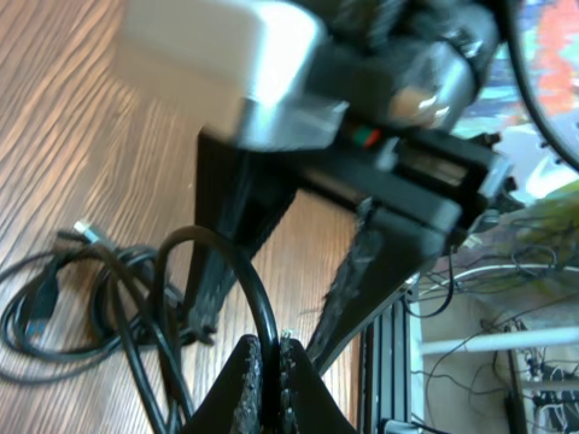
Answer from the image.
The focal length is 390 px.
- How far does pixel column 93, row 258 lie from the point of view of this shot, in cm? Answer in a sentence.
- Measured from the camera, pixel column 93, row 258 is 27.8 cm away.
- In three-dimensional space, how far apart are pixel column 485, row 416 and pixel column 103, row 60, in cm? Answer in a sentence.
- From pixel column 485, row 416 to pixel column 103, row 60 it is 228.3 cm.
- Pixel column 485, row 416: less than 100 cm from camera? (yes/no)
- no
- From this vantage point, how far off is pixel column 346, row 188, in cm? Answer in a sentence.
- The distance between the lens and pixel column 346, row 188 is 12.2 cm.
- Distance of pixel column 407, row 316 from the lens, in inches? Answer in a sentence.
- Pixel column 407, row 316 lies at roughly 17.9 in from the camera.
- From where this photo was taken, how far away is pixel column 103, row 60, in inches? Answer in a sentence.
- Pixel column 103, row 60 is at a depth of 13.5 in.
